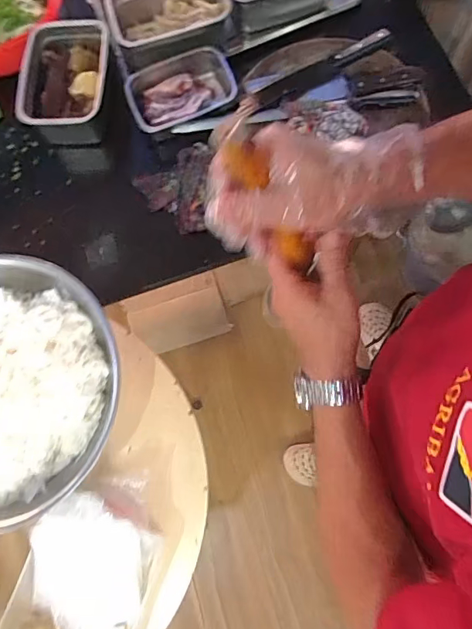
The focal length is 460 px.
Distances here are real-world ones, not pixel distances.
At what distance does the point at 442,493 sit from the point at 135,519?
0.429 metres

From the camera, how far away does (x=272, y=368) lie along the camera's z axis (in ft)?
4.840

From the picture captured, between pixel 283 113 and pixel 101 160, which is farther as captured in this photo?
pixel 101 160

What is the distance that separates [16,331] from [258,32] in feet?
2.314

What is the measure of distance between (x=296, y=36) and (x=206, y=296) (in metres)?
0.741

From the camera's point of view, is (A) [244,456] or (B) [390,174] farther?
(A) [244,456]

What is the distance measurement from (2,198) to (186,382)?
0.764m

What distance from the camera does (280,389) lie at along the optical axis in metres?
1.467

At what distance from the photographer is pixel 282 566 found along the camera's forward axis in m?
1.289

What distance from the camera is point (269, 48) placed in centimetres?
87.7

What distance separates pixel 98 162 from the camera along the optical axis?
891 millimetres

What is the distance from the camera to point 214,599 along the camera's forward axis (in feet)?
4.063

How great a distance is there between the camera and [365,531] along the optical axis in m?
0.382

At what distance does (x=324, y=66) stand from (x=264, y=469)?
106.1 centimetres

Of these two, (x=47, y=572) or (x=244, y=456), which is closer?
(x=47, y=572)

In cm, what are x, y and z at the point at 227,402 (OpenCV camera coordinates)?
(-2.7, 27.5, 143.0)

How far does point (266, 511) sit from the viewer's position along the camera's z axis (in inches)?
52.11

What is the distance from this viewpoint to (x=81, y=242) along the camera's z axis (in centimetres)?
84.9

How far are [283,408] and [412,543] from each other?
1.085m

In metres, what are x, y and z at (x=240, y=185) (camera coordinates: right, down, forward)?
(0.003, -0.096, 0.348)

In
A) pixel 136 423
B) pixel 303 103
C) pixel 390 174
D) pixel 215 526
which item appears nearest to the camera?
pixel 390 174

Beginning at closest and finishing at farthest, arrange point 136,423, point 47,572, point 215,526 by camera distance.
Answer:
point 47,572 < point 136,423 < point 215,526

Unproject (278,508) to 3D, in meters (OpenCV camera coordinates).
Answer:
(0.122, 0.561, 1.335)
